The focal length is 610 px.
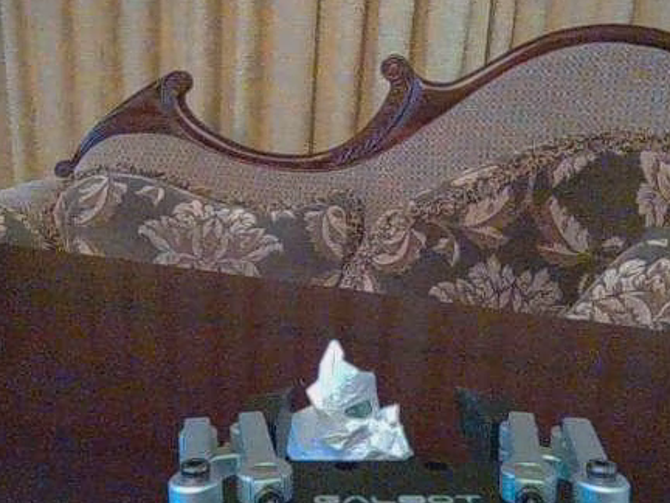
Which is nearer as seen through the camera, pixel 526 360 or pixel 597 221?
pixel 526 360

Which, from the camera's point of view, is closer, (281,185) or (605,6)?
(281,185)

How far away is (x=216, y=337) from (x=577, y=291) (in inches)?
40.85

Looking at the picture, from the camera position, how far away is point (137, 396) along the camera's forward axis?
0.817 ft

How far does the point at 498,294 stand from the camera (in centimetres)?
121.5

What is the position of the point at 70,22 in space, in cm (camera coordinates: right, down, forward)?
(-92.0, -79.8, 214.6)

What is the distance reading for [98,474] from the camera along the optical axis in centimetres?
20.4

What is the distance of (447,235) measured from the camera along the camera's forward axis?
1256 mm

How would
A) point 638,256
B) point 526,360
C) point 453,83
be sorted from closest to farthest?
point 526,360, point 638,256, point 453,83

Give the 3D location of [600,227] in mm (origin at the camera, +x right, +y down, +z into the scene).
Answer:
(523, -47, 1181)

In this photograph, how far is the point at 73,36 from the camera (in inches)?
85.05

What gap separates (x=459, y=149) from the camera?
4.713ft

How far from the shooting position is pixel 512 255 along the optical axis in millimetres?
1223

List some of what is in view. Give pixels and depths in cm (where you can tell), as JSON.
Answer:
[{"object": "table", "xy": [28, 357], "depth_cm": 27.2}, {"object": "crumpled scrap", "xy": [345, 409]}]

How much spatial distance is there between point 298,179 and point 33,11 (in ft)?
4.310

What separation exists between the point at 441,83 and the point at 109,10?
4.164 ft

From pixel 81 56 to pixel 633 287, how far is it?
1.996m

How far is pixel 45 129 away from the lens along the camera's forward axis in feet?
7.437
